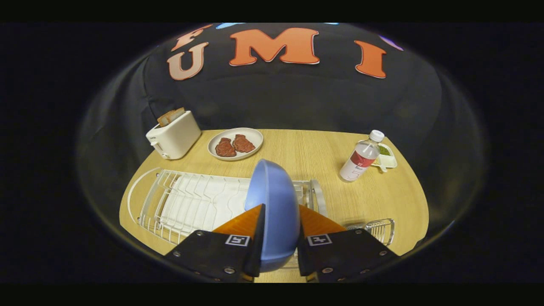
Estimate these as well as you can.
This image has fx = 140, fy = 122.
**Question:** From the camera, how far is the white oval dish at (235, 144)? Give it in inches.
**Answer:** About 17.9 inches.

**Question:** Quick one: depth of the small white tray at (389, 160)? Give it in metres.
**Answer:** About 0.379 metres.

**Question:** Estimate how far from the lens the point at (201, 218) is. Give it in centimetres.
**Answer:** About 27.5 centimetres.

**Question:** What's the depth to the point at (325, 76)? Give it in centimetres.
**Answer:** About 38.5 centimetres.

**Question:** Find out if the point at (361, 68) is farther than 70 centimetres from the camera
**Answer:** No.

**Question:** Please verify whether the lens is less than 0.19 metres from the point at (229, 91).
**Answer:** No.

